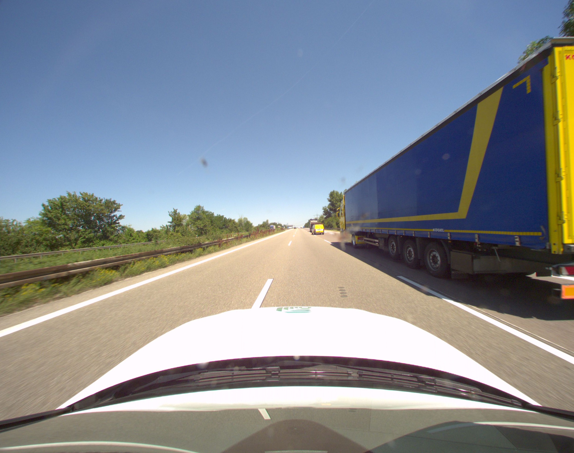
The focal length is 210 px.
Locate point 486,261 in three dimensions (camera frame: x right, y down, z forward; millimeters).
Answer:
(3879, 705, 4261)

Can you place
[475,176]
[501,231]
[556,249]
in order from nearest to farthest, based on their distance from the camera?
[556,249]
[501,231]
[475,176]

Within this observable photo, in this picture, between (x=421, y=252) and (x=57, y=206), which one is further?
(x=57, y=206)

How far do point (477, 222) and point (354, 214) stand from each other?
9458 millimetres

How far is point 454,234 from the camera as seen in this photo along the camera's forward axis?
16.4 ft

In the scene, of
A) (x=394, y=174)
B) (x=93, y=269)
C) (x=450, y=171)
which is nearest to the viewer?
(x=450, y=171)

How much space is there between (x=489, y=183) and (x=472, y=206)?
56 cm

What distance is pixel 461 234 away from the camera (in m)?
4.82

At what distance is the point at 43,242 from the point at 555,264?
4087cm

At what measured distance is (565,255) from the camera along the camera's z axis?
11.2 ft

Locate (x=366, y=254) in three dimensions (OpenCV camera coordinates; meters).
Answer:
(3.69, 1.44, 10.56)

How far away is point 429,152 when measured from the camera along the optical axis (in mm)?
5955

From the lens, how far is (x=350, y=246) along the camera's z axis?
49.5 ft

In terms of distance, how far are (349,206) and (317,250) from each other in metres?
4.16

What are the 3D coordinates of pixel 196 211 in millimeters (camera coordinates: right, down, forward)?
(-27402, -4019, 62366)

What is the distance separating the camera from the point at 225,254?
13075 millimetres

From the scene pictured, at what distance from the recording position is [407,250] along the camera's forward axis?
7471 millimetres

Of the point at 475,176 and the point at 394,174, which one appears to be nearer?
the point at 475,176

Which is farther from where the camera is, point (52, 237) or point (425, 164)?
point (52, 237)

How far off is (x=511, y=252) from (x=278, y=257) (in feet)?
28.0

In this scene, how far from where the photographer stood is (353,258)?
9704 mm

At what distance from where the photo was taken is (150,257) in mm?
8599

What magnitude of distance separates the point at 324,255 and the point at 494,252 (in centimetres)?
723
